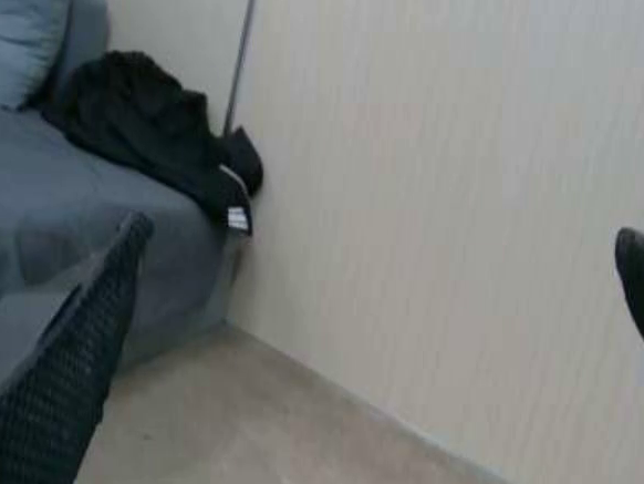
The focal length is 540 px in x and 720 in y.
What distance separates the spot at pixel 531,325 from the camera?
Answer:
121.1 cm.
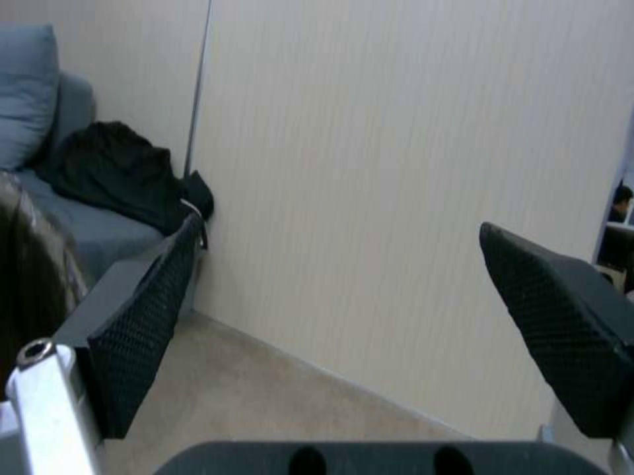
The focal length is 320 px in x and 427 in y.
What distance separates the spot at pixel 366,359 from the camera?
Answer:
110.6 cm.
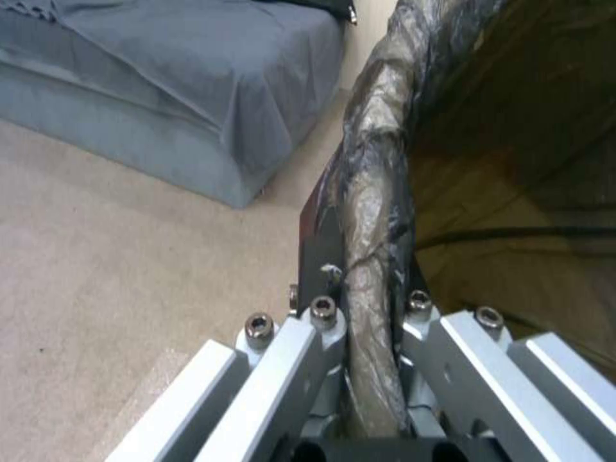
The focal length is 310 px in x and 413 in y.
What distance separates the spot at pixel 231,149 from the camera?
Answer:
67.9 cm.
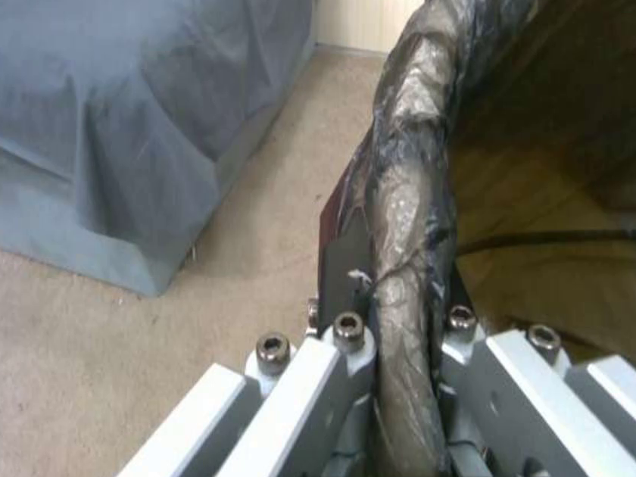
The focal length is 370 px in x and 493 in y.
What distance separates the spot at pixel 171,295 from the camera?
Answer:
58.6 cm.
